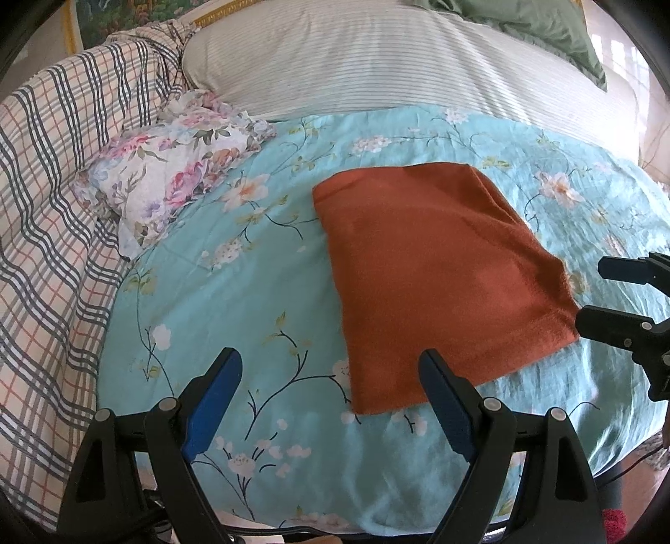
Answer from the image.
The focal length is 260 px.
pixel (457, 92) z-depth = 413 mm
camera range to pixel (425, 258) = 213 mm
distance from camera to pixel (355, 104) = 487 mm
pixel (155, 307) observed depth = 278 mm
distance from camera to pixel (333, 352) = 212 mm
